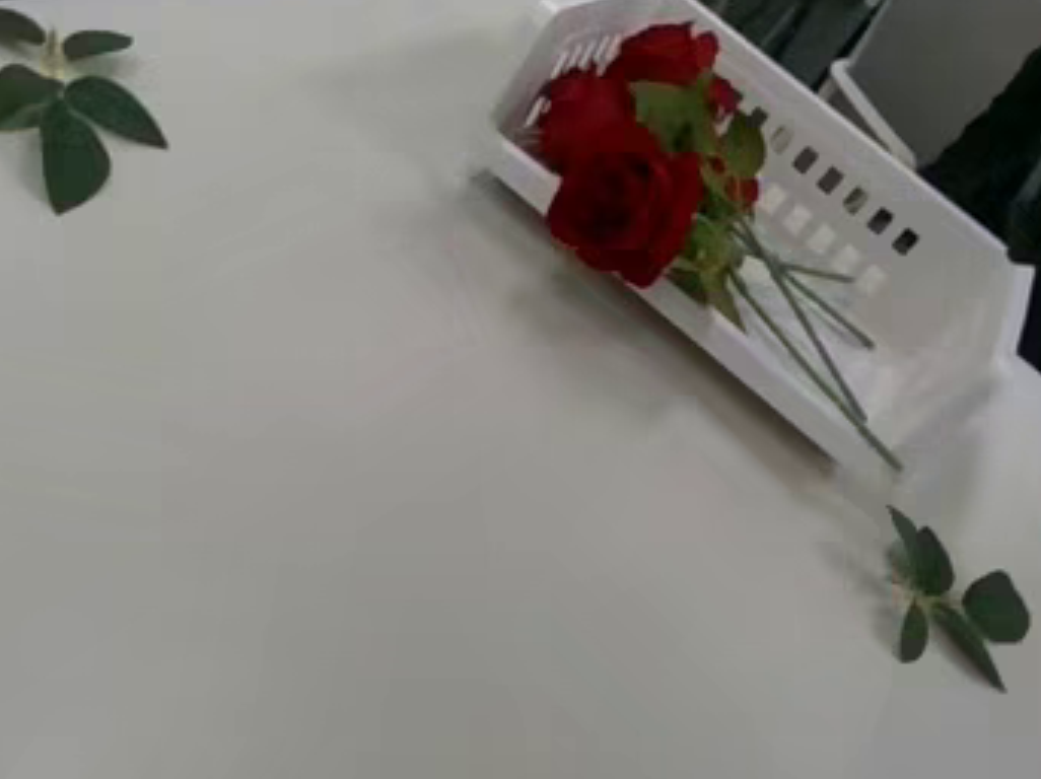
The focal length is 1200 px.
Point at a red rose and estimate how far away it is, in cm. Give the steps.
Location: (637, 208)
Edges: (593, 267), (659, 143)
Size in the image = sqrt((659 - 593)^2 + (267 - 143)^2) = 140 px
Real size ≈ 8.2 cm
Distance = focal length * real size / size in the image = 1200 * 8.2 / 140 = 70.3 cm
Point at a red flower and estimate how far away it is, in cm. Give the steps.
Location: (662, 53)
Edges: (616, 54), (713, 54)
Size in the image = 713 - 616 = 97 px
Real size ≈ 6.8 cm
Distance = focal length * real size / size in the image = 1200 * 6.8 / 97 = 84.1 cm
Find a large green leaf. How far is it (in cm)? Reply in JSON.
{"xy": [16, 92], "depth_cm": 60.3}
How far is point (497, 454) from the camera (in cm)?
60.3
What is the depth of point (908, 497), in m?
0.79
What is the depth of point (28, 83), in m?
0.61
